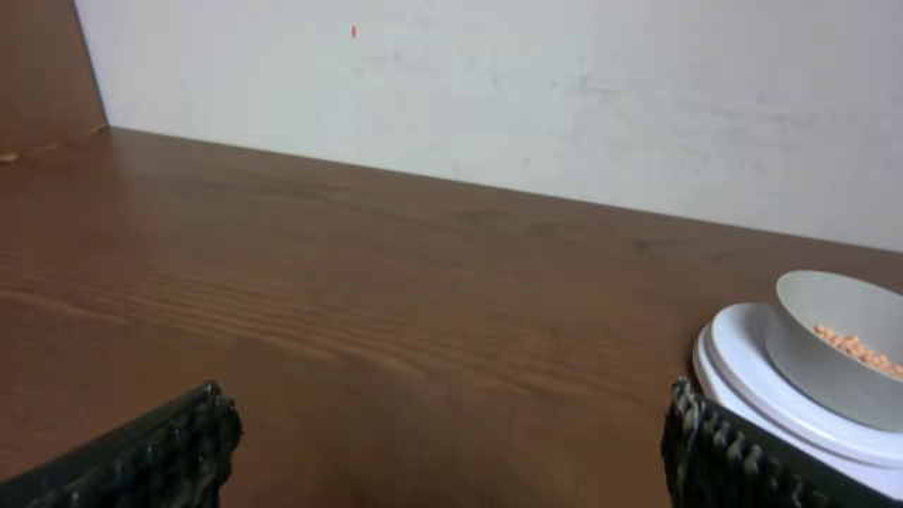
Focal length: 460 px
Measured only along the gripper's pointing direction, how far away from the fingertips is the bowl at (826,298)?
Answer:
21.8 centimetres.
How far forward of the tool tip is the white scale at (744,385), along the tool axis?
Answer:
15.6 centimetres.
Where is the white scale left-right relative to the gripper fingers, and how far?
Answer:
Right 18.7 centimetres.
Looking at the gripper, is the bowl off to its left or its right?
Answer:
Right.
